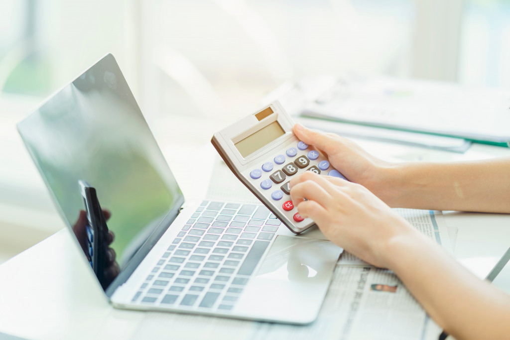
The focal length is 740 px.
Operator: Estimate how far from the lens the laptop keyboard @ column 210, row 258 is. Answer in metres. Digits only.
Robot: 0.747
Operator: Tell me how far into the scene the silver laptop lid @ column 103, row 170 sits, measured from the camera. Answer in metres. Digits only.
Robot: 0.742
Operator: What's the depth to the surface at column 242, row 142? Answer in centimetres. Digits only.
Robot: 83.6
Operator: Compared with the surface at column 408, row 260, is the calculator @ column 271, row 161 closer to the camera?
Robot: No
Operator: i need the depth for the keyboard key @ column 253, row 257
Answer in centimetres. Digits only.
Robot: 74.9
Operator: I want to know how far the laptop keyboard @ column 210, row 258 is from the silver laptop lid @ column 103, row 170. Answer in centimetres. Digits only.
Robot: 13.9
